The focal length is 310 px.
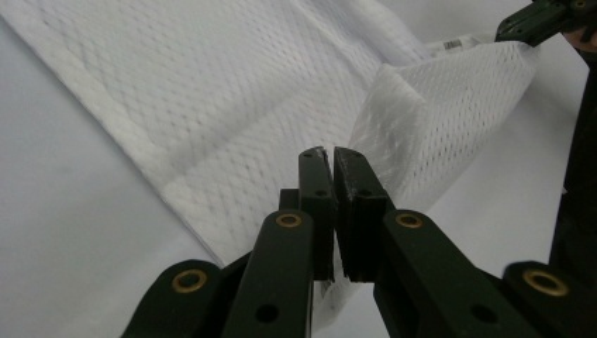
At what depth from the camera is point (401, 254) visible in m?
0.064

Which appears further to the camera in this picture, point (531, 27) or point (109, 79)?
point (531, 27)

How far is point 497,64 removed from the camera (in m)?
0.190

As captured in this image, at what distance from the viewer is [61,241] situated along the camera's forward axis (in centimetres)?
11.4

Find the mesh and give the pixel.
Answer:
(213, 92)

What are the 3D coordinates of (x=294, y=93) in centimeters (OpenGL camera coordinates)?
(-0.2, 4.5, -18.3)

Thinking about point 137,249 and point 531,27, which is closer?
point 137,249

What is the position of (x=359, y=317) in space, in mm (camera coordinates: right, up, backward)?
(31, -76, -156)

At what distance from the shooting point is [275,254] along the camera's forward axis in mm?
64

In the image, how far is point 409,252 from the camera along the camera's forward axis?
0.063 m

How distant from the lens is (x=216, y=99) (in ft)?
0.526

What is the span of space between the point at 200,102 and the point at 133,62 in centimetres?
3.7

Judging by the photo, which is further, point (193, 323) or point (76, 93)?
point (76, 93)

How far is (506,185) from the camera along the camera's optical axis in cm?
24.9

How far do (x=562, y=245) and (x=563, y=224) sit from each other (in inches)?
0.94

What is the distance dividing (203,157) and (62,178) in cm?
5.6

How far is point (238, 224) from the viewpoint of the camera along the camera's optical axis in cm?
14.3

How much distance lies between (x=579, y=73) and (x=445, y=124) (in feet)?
1.200
